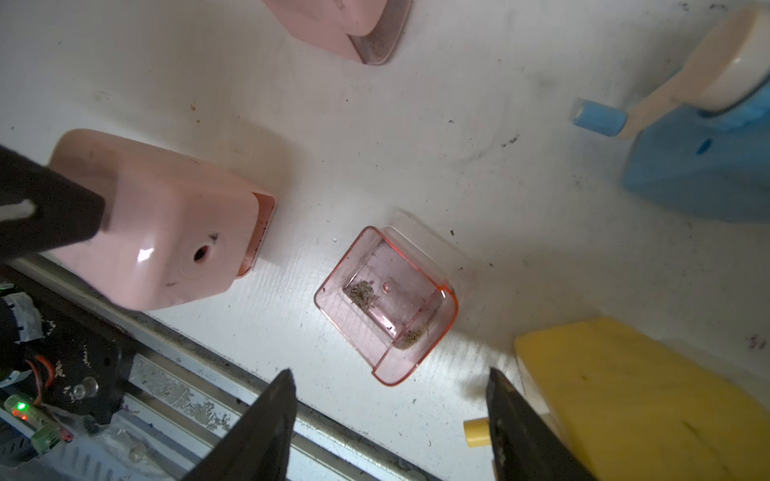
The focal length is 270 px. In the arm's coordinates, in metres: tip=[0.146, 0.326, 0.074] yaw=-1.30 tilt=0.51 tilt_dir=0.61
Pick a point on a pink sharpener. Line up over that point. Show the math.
Pink sharpener: at (391, 306)
Going straight down, the gripper lands at: (409, 331)
Gap right in the picture ≈ -0.012 m
Gap up in the picture ≈ 0.014 m
Picture right, in the arm's axes = (cos(yaw), sin(yaw)) = (cos(-1.30), sin(-1.30)) = (0.267, -0.964)
Picture up, in the arm's axes = (-sin(yaw), cos(yaw)) = (0.964, 0.267)
Move = gap right × picture right + gap up × picture up = -0.012 × (0.267, -0.964) + 0.014 × (0.964, 0.267) = (0.010, 0.015) m
New position = tip + move = (0.146, 0.326) + (0.010, 0.015) = (0.156, 0.341) m
Distance to move = √(0.010² + 0.015²) = 0.018 m
Lined up already (within 0.02 m)? 0.018 < 0.02, so yes
